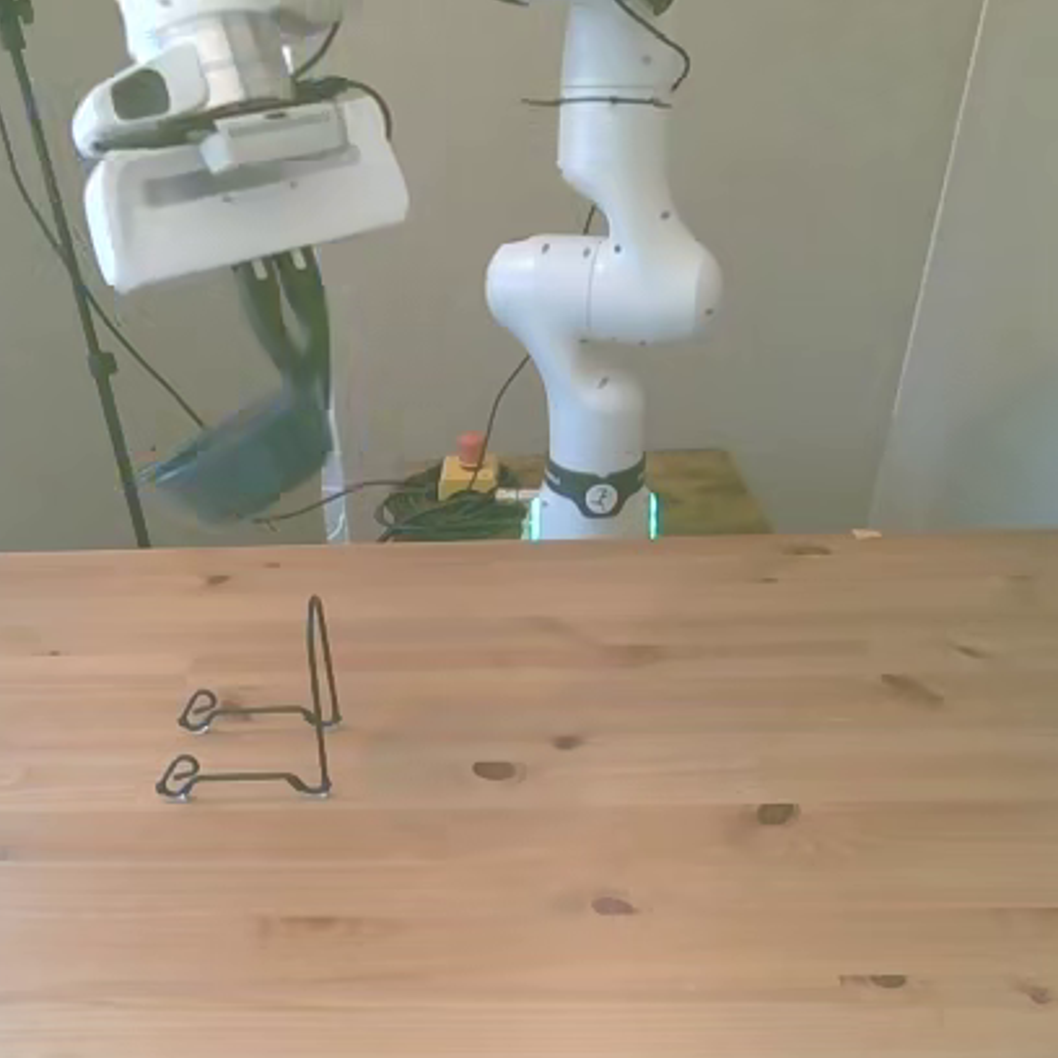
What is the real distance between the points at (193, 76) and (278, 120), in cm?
6.7
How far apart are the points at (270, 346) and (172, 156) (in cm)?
12.0
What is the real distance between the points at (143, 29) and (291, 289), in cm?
15.8
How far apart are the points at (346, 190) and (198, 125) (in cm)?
9.5
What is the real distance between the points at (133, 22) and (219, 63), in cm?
5.5
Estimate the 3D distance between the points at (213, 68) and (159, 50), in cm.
3.2
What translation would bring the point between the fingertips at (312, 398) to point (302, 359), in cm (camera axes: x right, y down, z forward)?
-0.4, -2.1, -1.8
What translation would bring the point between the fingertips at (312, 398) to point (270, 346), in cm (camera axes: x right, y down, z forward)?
-2.4, -2.9, -1.6
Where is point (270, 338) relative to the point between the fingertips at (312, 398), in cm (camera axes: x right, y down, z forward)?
-2.3, -3.2, -2.3
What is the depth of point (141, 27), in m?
0.568
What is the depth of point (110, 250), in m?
0.573
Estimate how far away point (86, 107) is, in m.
0.554
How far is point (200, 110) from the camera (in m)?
0.577
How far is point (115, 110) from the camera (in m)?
0.553
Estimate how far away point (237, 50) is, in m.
0.569
